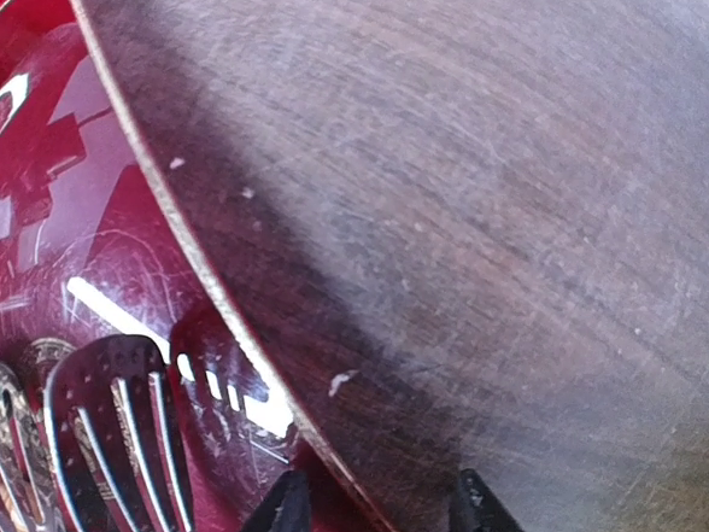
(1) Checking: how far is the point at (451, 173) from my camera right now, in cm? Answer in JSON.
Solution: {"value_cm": 8.7}
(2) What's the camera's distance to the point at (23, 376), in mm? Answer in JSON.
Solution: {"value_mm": 99}
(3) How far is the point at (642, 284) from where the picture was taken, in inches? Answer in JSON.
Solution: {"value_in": 3.3}
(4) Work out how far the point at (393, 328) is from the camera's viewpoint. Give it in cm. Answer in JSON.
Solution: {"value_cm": 9.0}
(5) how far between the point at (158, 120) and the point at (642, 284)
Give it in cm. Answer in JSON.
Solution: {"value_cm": 12.9}
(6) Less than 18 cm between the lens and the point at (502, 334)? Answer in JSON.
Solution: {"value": true}
